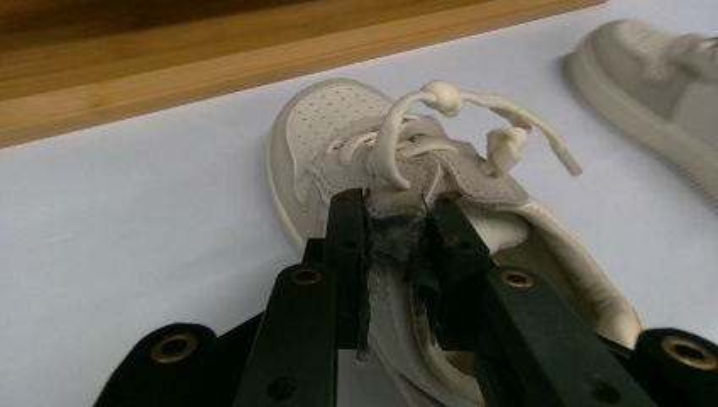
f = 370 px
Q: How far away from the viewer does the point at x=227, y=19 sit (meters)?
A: Around 0.230 m.
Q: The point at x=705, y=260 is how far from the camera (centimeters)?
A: About 18.2 cm.
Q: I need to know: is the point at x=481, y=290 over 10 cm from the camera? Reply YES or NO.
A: NO
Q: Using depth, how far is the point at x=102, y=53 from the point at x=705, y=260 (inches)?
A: Straight line: 13.2 in.
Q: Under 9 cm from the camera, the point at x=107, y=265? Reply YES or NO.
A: NO
